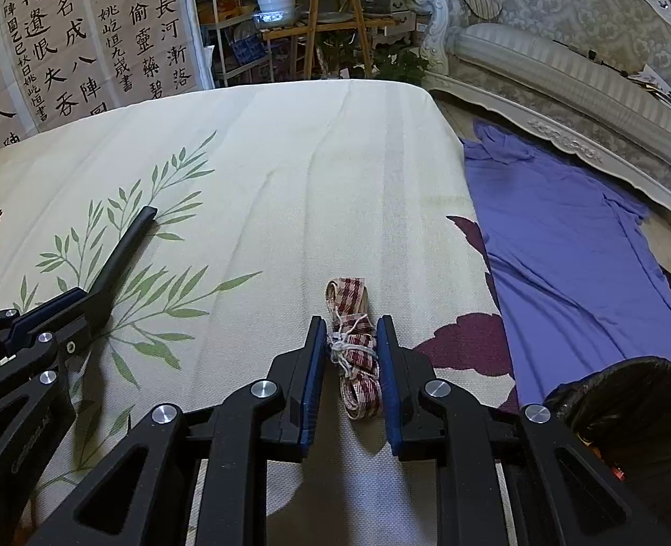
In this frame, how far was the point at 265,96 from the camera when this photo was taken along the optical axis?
26.4 cm

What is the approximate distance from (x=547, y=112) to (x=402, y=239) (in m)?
1.443

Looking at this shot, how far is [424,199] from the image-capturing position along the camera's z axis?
0.555ft

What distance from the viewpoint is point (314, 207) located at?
0.171 m

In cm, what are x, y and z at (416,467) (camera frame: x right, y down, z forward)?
(2.7, 6.7, 9.6)

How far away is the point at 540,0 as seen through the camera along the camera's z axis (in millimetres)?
1058

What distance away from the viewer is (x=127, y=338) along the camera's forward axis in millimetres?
131

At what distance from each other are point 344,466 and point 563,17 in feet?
6.936

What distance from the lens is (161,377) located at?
0.120m

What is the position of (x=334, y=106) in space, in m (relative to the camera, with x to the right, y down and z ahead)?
(-0.002, -0.133, 0.239)

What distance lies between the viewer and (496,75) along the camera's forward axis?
1.134 meters

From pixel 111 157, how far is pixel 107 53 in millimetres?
837

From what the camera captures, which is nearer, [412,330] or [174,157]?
[412,330]

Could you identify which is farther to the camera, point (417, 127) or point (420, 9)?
point (420, 9)

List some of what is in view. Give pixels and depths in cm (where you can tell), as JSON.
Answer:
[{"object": "black bag", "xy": [670, 414]}, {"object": "purple sheet", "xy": [564, 243], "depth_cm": 90.7}, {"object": "sofa", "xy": [589, 58], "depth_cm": 87.4}]

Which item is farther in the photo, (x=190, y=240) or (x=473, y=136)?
(x=473, y=136)

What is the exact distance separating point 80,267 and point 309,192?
152 mm

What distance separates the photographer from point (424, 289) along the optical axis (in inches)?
5.41
